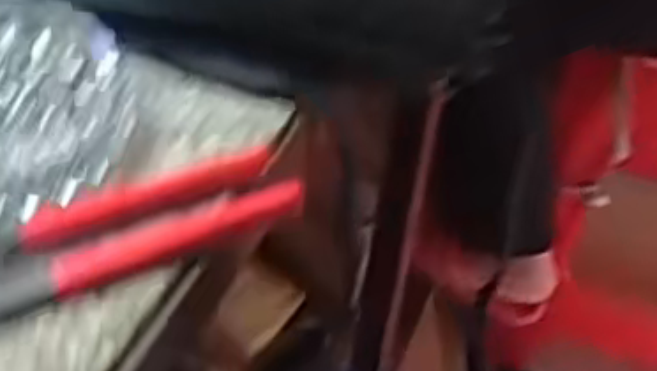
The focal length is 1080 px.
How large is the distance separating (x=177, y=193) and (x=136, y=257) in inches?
1.75

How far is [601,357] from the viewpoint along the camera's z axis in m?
1.375

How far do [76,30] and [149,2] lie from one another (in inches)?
1.73

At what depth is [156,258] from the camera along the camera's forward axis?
1.307 feet

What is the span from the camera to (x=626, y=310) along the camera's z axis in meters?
1.411

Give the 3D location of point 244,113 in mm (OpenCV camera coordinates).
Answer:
(-38, -33, 493)

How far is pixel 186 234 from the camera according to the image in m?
0.402

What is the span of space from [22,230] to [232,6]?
0.162 metres

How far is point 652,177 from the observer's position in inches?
64.03

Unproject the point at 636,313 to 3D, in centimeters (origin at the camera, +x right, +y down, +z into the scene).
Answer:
(40.1, 16.7, 141.3)

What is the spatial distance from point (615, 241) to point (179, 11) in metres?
1.317

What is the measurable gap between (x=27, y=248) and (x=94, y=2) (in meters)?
0.137

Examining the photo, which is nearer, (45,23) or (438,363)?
(45,23)

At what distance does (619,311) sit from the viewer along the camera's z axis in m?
1.403

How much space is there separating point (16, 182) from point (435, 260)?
85.7 centimetres

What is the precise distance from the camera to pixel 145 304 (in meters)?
0.393

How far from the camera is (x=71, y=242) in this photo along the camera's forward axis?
408mm

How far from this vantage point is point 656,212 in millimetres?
1700

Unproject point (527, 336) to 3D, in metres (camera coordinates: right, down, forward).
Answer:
(0.249, 0.190, 1.359)
